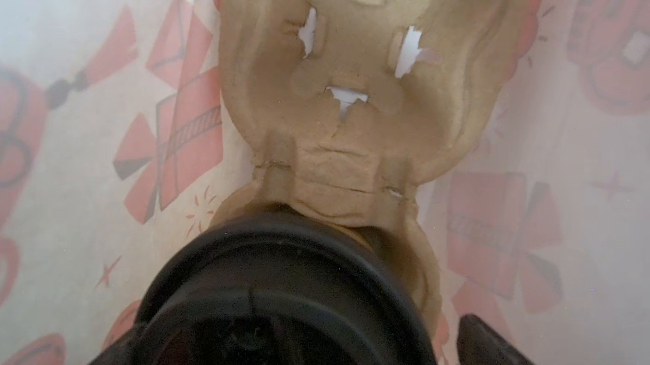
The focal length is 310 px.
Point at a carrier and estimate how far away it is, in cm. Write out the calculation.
Pixel: (358, 43)
Endpoints: (219, 42), (488, 120)
Apparent span = sqrt((488 - 219)^2 + (120 - 42)^2) = 280 px
True span ≈ 11.9 cm
Distance = focal length * true span / apparent span = 310 * 11.9 / 280 = 13.2 cm
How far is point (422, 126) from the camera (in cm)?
13.8
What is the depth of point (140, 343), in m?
0.081
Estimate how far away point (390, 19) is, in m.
0.131
